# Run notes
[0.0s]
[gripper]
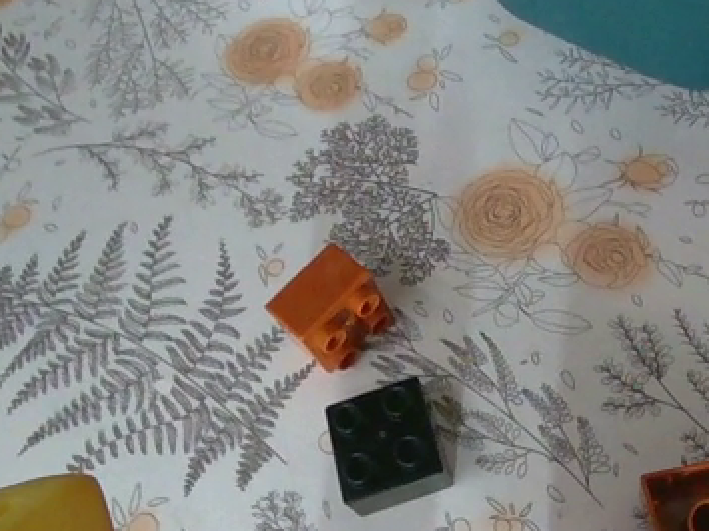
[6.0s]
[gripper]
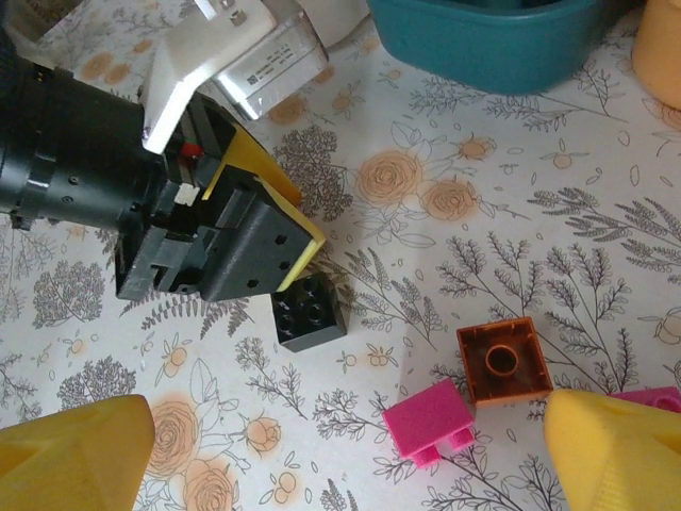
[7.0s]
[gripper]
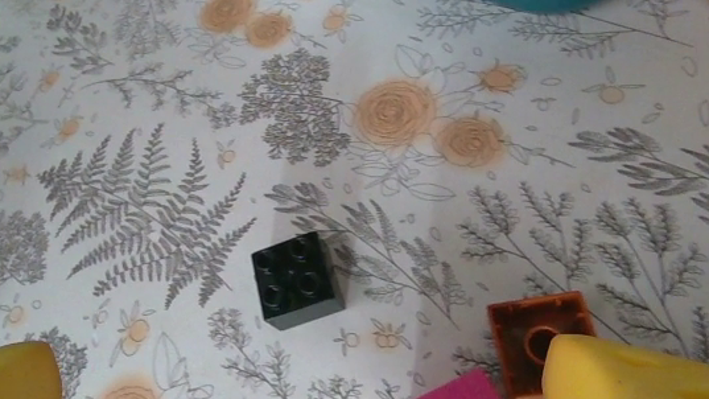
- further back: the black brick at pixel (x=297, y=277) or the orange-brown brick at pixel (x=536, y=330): The black brick
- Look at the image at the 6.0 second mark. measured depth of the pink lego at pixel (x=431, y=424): 16.1 cm
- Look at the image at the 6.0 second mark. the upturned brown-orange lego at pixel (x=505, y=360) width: 3.1 cm
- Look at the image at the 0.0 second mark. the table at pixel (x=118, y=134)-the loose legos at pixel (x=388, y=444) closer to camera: The loose legos
